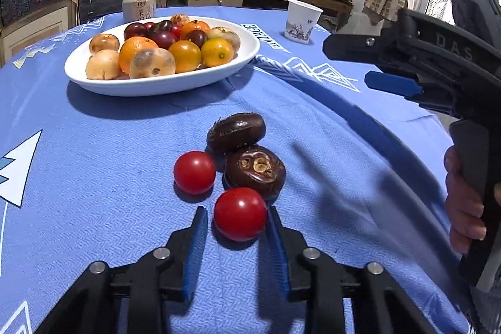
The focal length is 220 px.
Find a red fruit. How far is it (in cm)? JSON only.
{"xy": [239, 211], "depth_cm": 10.8}
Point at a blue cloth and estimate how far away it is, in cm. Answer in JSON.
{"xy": [81, 191], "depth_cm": 12.7}
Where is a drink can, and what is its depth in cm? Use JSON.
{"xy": [138, 4], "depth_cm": 27.7}
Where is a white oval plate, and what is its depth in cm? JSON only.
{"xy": [181, 81], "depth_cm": 17.1}
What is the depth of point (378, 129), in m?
0.20
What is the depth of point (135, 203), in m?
0.13
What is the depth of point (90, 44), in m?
0.21
